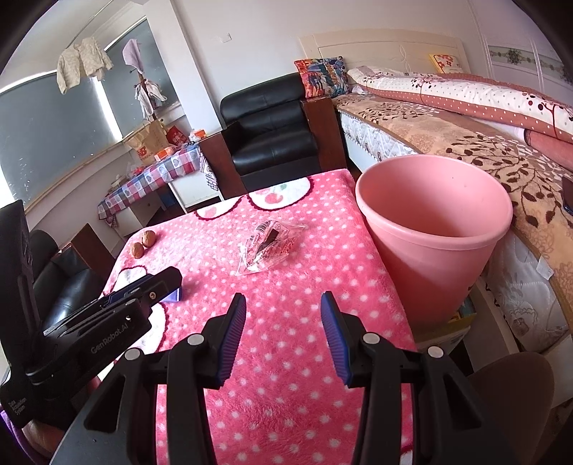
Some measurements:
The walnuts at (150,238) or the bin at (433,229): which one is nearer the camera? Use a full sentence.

Of the walnuts at (150,238) and the bin at (433,229), the lower depth value goes to the bin.

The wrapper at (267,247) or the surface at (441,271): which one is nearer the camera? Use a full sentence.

Of the wrapper at (267,247) and the surface at (441,271), the lower depth value goes to the surface at (441,271).

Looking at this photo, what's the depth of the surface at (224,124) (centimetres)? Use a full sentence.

In this image, the depth of the surface at (224,124) is roughly 176 centimetres.

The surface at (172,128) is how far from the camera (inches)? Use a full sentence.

The surface at (172,128) is at a depth of 69 inches.

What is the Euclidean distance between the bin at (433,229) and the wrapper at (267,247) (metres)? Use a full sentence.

A straight line from the bin at (433,229) to the wrapper at (267,247) would be 0.32 metres long.

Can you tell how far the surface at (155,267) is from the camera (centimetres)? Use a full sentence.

The surface at (155,267) has a depth from the camera of 35 centimetres.

